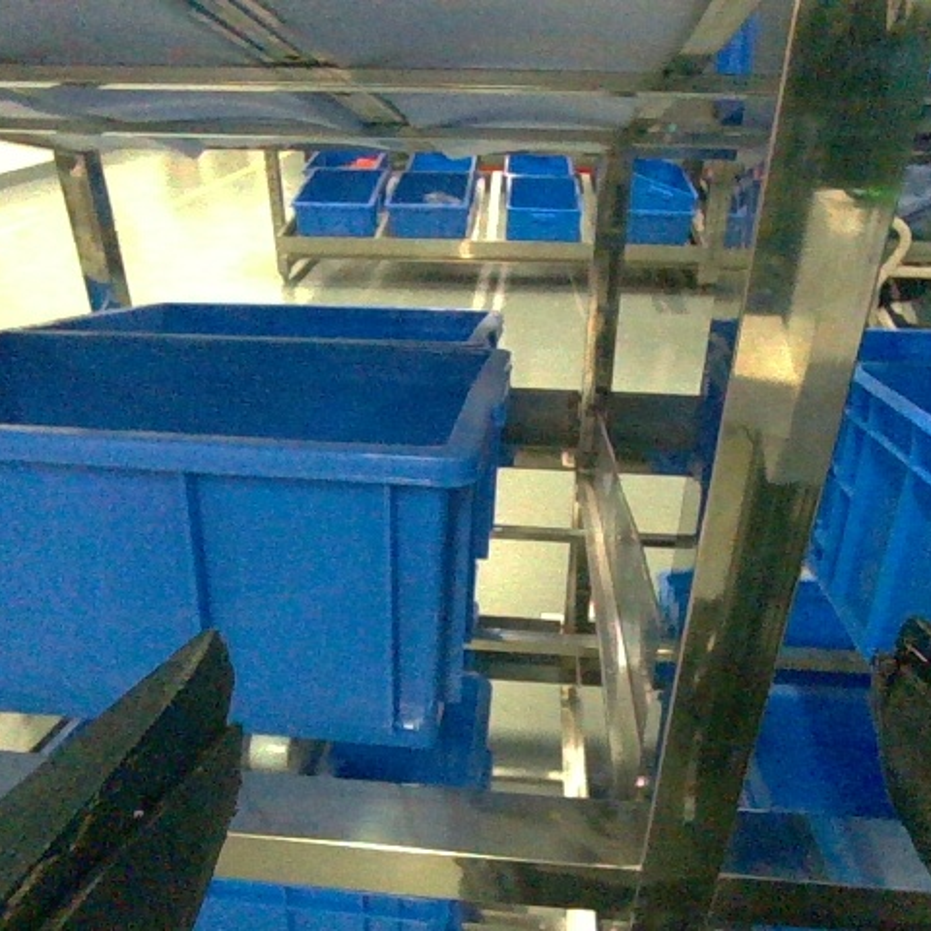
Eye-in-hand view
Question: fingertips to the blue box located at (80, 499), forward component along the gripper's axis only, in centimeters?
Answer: 26.2

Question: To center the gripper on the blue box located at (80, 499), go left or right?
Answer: left

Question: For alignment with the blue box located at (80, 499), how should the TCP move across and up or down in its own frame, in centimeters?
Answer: left: 21.2, then down: 13.7

